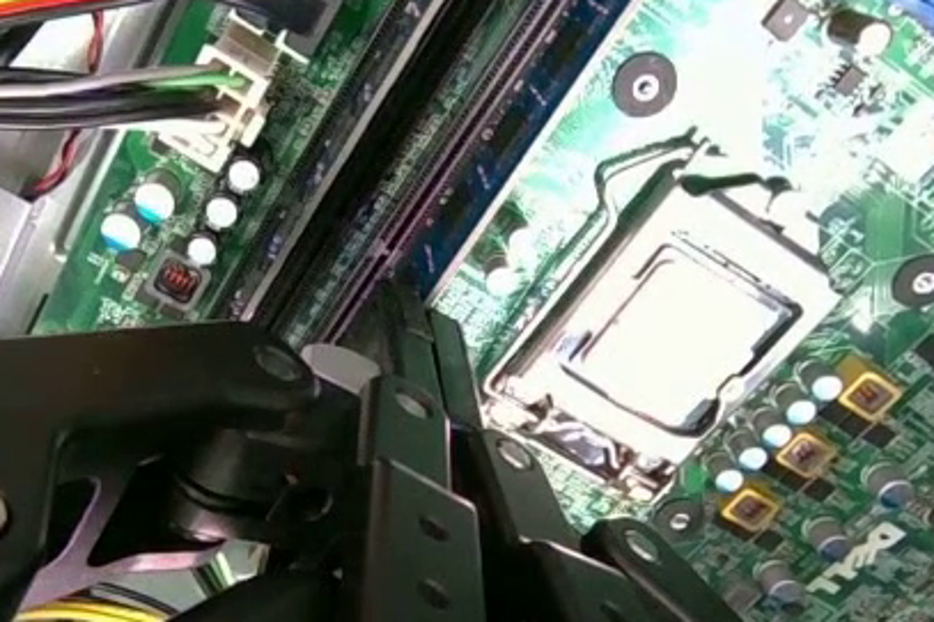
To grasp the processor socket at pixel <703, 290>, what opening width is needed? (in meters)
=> 0.067 meters
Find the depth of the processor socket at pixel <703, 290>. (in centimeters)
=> 18.6 centimeters
